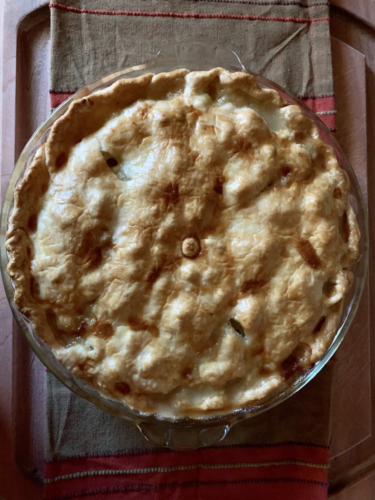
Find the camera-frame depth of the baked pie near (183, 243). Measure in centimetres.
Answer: Looks like 43.9 cm.
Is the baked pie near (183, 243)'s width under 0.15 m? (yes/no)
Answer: No
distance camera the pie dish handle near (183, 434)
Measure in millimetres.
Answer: About 485 mm from the camera.
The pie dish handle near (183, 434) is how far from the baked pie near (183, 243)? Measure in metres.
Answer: Estimated: 0.147 m.
